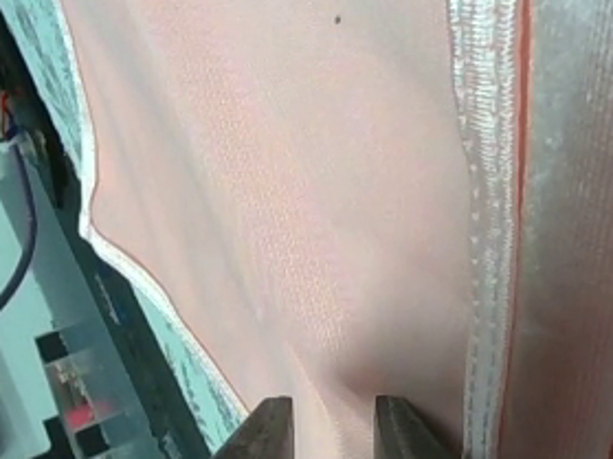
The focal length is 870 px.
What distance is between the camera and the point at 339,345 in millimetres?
153

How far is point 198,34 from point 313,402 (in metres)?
0.077

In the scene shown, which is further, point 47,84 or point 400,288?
point 47,84

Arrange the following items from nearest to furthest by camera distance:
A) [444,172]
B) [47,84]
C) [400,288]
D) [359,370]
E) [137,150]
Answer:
[444,172] < [400,288] < [359,370] < [137,150] < [47,84]

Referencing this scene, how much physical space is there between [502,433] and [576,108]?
0.048 meters

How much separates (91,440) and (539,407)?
0.794 meters

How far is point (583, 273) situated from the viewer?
82mm

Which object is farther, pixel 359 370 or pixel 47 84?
pixel 47 84

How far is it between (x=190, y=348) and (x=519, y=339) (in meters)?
0.189

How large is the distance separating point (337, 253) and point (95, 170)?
17.0 cm

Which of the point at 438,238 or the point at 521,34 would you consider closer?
the point at 521,34

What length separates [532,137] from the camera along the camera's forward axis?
8.3cm

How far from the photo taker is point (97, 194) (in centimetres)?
29.8

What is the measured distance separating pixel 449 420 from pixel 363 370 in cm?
2.6

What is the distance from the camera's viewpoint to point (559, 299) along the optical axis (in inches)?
3.42

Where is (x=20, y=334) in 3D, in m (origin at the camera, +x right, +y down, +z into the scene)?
(-0.789, 0.295, 2.403)

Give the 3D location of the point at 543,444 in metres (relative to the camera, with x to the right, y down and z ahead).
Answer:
(0.028, 0.025, 0.098)

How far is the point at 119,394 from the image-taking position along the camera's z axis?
56.8cm

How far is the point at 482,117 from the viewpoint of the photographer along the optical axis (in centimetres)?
8.9

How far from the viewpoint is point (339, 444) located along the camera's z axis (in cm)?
17.0

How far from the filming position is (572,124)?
7.7 cm

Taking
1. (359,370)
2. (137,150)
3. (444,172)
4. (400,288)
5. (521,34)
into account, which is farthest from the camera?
(137,150)

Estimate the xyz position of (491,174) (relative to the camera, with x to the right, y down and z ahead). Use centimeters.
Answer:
(2.0, -0.6, 9.1)
